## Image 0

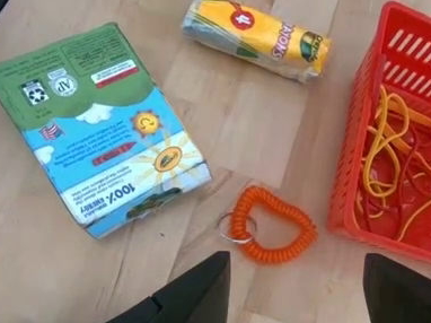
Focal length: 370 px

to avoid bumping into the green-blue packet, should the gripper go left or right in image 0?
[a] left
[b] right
b
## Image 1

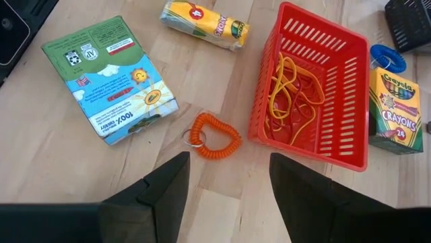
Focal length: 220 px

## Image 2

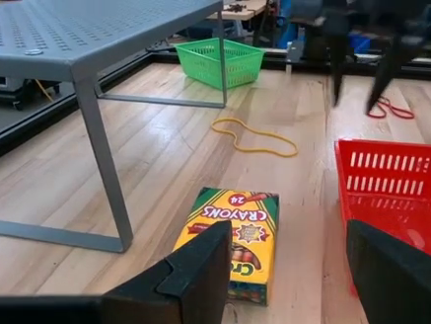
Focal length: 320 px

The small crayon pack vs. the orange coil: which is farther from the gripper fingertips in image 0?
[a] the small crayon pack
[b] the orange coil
a
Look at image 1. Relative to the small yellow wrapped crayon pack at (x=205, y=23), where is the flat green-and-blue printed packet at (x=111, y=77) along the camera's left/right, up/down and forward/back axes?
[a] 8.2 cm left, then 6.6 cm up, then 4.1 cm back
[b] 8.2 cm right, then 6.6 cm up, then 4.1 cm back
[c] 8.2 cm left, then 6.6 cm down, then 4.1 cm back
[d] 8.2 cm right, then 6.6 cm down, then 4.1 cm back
c
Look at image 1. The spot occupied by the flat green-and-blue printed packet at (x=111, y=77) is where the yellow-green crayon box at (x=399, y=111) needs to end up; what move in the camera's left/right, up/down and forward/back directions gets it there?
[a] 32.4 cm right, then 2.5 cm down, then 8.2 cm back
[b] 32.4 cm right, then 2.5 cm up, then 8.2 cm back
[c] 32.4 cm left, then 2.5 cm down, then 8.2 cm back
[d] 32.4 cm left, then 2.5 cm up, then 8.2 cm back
d
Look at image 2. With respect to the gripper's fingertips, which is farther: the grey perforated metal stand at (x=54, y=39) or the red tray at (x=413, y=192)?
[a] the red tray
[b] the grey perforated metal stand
a
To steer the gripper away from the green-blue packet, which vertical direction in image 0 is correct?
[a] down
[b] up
a
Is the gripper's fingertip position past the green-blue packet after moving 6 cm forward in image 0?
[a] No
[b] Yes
a
